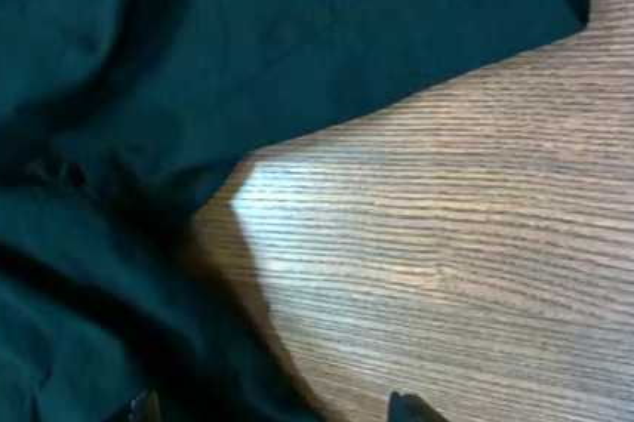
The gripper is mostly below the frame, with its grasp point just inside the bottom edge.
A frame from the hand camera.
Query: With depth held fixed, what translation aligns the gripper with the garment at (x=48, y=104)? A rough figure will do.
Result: left: 115 millimeters, up: 34 millimeters
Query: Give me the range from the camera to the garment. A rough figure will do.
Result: 229 millimeters
